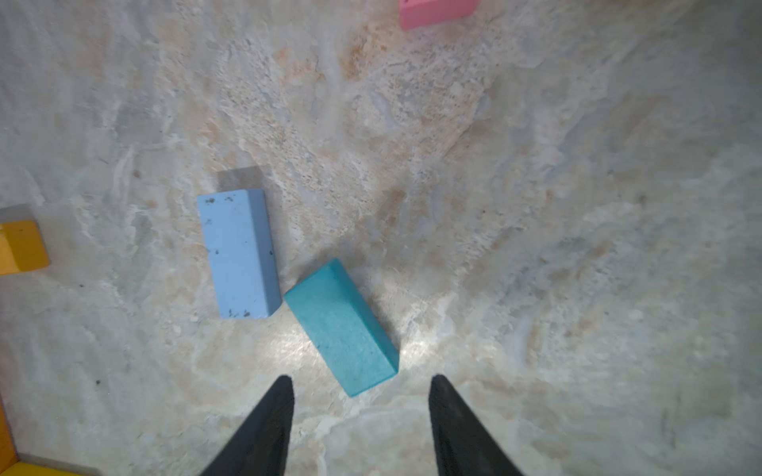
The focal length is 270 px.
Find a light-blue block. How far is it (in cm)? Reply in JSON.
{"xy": [234, 212], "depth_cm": 12.6}
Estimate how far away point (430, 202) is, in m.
0.121
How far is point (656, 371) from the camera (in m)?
0.117
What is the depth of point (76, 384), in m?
0.192
